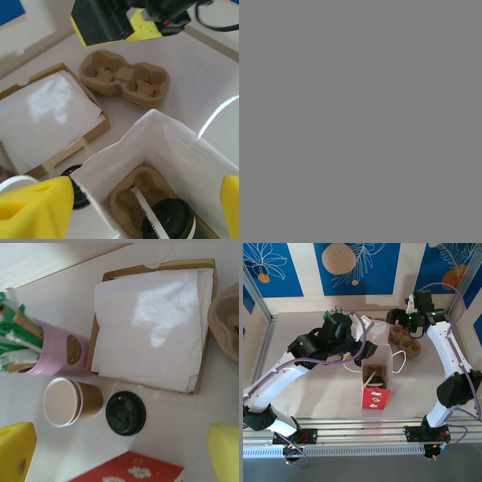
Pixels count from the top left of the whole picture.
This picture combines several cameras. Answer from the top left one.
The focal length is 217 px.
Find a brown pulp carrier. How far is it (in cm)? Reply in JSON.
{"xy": [132, 195], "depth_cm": 41.0}
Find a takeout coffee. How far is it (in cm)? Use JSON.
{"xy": [167, 223], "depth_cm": 31.3}
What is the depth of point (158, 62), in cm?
64.0
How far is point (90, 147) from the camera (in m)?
0.497
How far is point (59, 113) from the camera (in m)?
0.503
